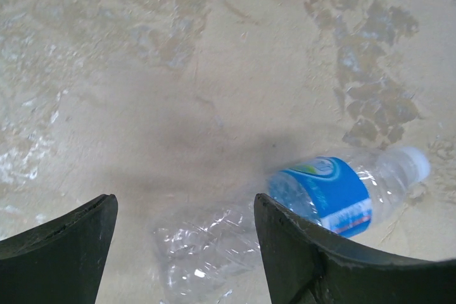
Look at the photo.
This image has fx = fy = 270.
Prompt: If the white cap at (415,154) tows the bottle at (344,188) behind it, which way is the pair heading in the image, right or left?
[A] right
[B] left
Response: A

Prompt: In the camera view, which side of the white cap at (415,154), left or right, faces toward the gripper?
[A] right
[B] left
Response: B

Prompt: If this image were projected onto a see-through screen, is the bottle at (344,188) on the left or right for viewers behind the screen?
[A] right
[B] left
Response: B

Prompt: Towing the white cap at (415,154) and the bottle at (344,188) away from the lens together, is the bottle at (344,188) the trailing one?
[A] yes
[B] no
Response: A

